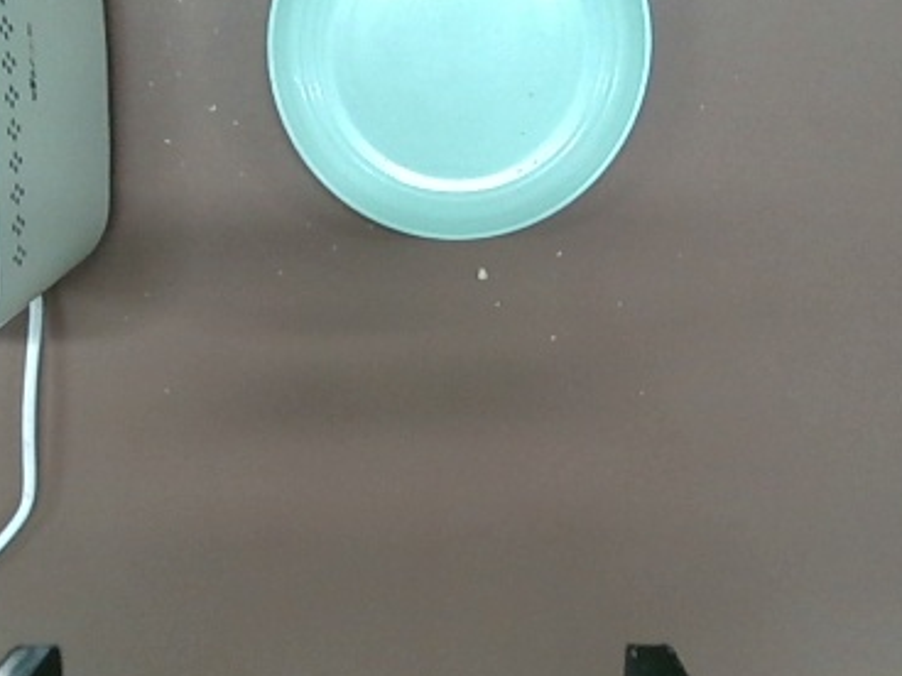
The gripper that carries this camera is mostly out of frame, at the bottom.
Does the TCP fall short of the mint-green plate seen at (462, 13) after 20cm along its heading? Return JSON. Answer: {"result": true}
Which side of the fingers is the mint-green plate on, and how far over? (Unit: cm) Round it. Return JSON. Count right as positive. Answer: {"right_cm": 4}
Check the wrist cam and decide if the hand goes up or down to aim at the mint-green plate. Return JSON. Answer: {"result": "up"}
